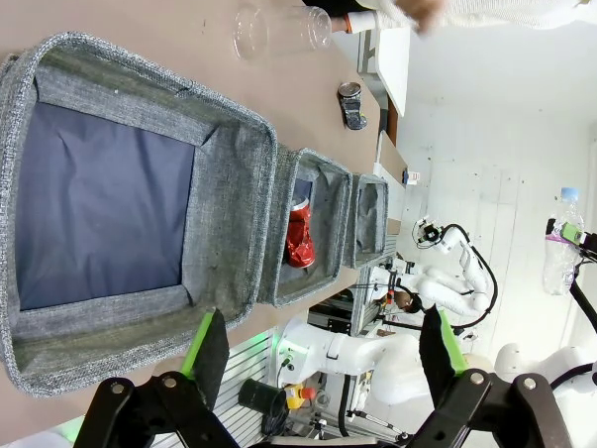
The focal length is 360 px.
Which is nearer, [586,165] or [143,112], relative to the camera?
[143,112]

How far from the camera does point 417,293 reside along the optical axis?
84.08 inches

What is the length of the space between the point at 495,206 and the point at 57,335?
12.421ft

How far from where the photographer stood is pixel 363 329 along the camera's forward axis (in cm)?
220.2

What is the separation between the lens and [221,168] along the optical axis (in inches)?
16.12

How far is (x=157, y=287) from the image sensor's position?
0.37 metres

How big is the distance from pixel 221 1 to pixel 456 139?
3.66m

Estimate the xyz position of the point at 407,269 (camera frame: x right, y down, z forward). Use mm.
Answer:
(795, 329, 2525)

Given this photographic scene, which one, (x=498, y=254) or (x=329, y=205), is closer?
(x=329, y=205)

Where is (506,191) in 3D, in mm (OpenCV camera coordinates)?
(2135, -332, 3253)

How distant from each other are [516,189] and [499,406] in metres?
3.82

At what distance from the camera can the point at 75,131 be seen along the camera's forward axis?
9.73 inches

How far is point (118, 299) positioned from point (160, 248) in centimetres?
7.4

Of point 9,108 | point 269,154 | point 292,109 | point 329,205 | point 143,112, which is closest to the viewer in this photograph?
point 9,108

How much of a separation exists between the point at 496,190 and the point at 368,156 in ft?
9.40

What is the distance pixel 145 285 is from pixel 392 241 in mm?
2622

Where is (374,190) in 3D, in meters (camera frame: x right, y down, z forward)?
(0.218, -0.095, 1.010)

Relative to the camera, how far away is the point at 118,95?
0.27 metres

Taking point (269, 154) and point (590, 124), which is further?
point (590, 124)

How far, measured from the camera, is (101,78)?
241 millimetres

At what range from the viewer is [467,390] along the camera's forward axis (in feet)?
0.28

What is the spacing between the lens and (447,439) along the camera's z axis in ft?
0.23

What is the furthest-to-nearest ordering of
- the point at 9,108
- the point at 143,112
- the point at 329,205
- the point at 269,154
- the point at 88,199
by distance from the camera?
the point at 329,205, the point at 269,154, the point at 143,112, the point at 88,199, the point at 9,108
